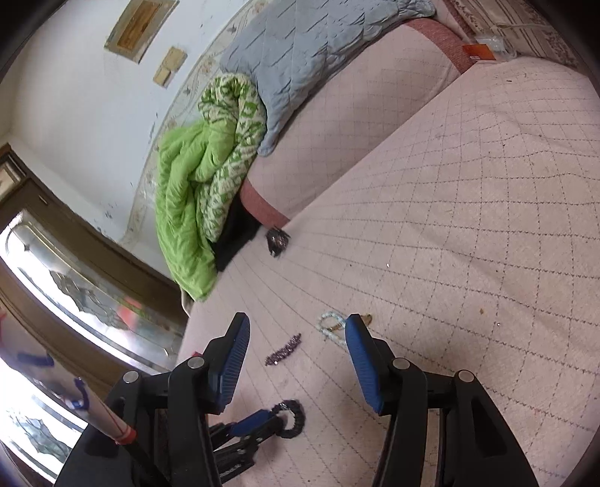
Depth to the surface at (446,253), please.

Approximately 0.193 metres.

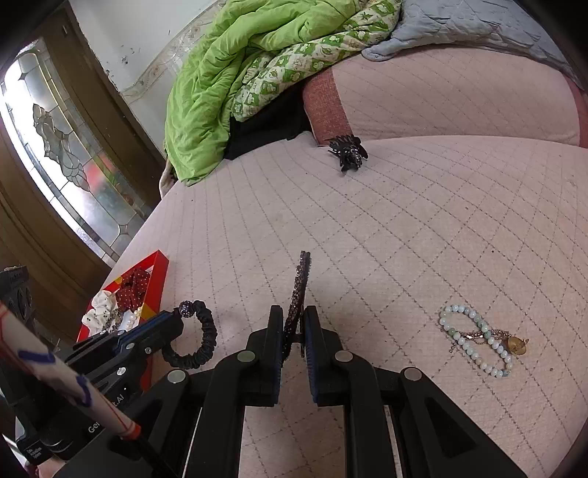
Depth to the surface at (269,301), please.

Approximately 0.225 metres.

